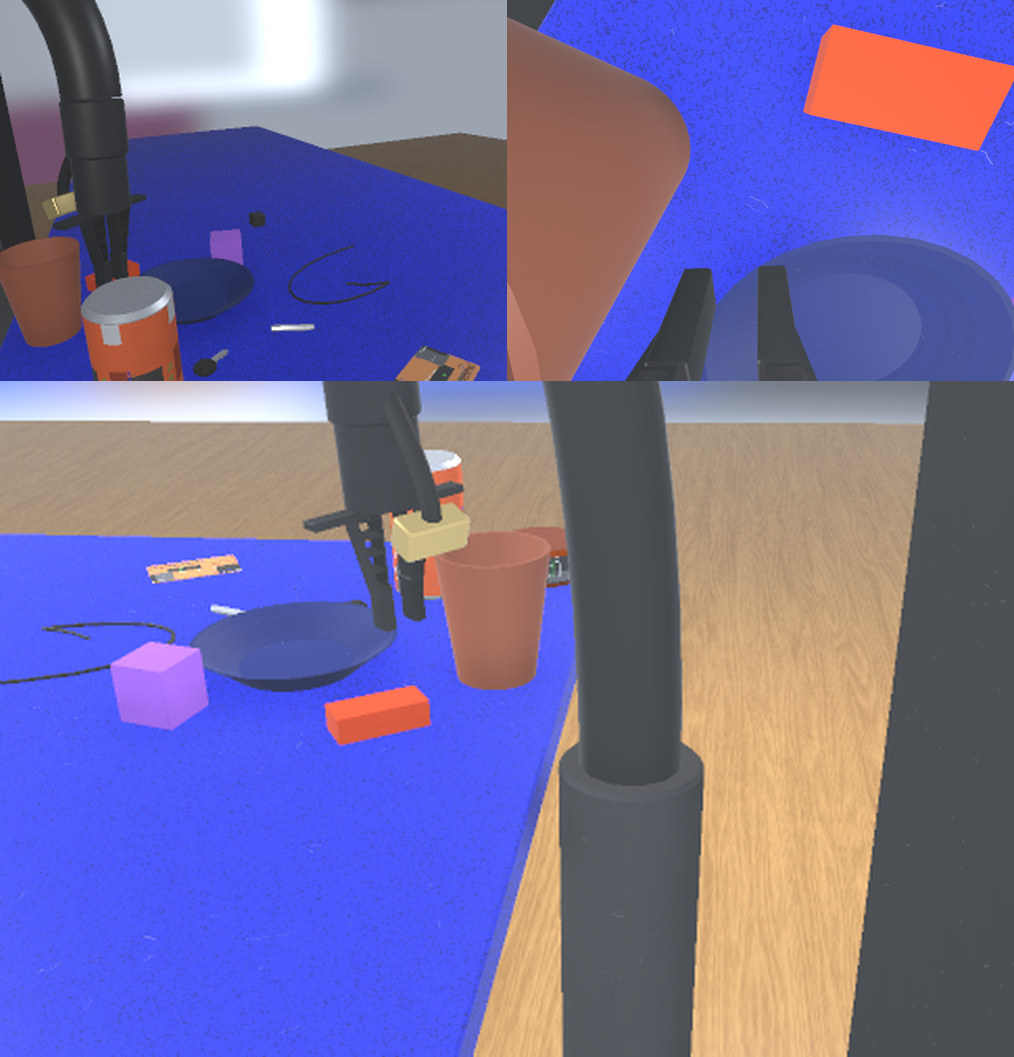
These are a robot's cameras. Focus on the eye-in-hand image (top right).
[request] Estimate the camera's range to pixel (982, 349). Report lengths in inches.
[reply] Estimated at 5 in.
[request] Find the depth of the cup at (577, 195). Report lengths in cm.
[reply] 4 cm, roughly.
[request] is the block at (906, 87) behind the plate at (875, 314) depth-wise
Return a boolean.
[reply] False
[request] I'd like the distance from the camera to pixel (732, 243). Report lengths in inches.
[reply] Approximately 5 in.
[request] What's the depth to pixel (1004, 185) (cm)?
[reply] 12 cm, roughly.
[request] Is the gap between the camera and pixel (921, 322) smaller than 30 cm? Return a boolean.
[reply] True
